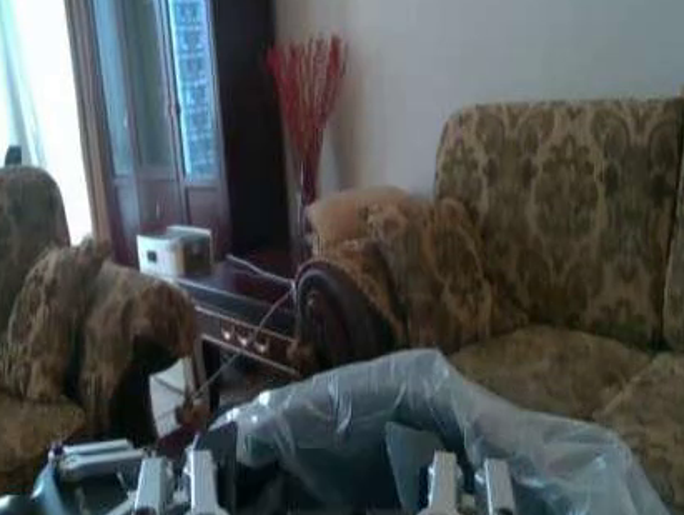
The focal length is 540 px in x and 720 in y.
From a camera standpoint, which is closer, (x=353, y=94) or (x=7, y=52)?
(x=353, y=94)

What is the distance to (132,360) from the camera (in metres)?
1.429

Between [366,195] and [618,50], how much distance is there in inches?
36.87

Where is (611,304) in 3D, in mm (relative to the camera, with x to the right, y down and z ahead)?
(759, 101, 1632)

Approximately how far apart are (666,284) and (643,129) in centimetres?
32.8

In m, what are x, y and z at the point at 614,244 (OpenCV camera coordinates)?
(0.767, -0.027, 1.634)

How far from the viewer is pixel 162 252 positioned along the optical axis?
2553mm

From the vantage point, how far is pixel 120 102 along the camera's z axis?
3496 millimetres

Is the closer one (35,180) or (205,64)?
(35,180)

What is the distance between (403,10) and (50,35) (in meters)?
2.658

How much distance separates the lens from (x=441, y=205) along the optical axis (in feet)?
5.936

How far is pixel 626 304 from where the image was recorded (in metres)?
1.610

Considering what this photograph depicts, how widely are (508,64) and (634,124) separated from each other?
0.598 m

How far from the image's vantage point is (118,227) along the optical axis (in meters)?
3.781

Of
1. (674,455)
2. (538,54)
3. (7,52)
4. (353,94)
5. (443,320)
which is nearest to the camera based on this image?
(674,455)

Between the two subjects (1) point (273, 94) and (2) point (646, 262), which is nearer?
(2) point (646, 262)

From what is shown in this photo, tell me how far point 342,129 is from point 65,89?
2.268 m

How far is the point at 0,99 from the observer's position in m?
3.491

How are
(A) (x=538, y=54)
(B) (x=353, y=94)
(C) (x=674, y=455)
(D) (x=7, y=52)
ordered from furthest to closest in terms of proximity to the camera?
(D) (x=7, y=52), (B) (x=353, y=94), (A) (x=538, y=54), (C) (x=674, y=455)

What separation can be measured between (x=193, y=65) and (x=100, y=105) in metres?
1.253

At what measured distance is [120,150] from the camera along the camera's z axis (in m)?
3.607

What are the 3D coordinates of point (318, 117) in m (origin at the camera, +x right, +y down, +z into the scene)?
(-0.121, -0.508, 2.639)

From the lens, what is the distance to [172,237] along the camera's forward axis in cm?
261.9
